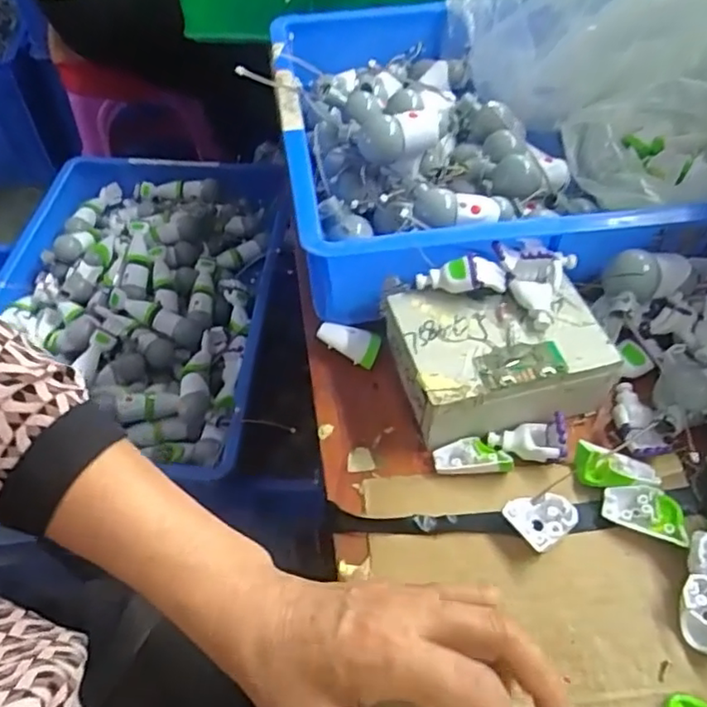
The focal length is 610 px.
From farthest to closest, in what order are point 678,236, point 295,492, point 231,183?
point 231,183
point 295,492
point 678,236

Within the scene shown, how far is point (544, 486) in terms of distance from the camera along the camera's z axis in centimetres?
35.7

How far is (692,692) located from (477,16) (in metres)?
0.606

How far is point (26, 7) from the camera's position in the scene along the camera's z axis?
1.540m

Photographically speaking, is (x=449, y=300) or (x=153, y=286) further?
(x=153, y=286)

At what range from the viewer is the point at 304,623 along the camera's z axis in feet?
0.835

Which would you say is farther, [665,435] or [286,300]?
[286,300]

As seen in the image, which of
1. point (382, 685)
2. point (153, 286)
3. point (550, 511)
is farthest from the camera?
point (153, 286)

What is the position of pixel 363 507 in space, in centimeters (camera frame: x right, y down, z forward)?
(0.6, 9.2, 36.5)

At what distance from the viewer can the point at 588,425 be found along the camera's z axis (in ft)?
1.311

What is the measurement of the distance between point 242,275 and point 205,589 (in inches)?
25.38

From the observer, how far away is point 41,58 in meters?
1.554

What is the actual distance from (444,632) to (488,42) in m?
0.527

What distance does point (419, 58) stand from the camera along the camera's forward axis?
0.649 m

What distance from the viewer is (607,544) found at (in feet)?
1.119

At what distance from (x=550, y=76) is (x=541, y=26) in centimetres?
4.4

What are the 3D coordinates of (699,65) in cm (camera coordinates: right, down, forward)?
(27.4, -22.8, 48.6)

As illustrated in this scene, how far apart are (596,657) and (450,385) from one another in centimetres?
15.8

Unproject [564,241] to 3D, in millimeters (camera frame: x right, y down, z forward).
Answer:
(139, -74, 404)

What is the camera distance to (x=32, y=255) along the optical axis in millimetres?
863

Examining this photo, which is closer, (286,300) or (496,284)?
(496,284)

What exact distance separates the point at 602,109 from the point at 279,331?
50.1 cm

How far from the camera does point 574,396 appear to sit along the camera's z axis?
1.249 ft
